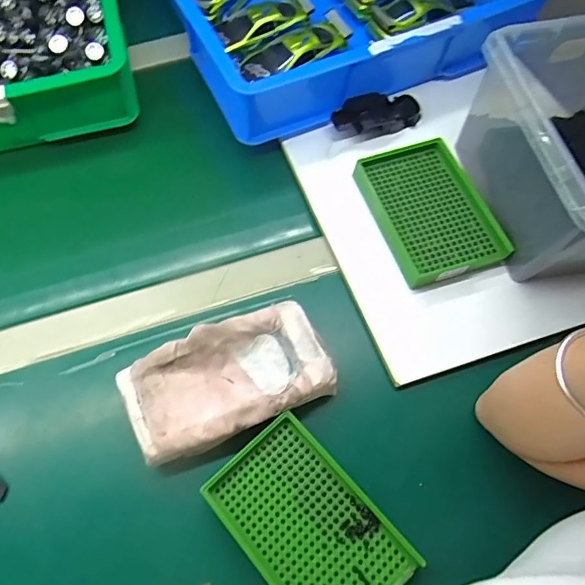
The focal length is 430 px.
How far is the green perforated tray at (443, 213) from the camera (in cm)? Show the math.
Endpoints: (399, 148), (463, 274)
Real span ≈ 13.5 cm
Span in pixels = √((463 - 399)² + (274 - 148)²) = 141 px
Distance from the camera = focal length × real span / span in pixels = 430 × 13.5 / 141 = 41.2 cm
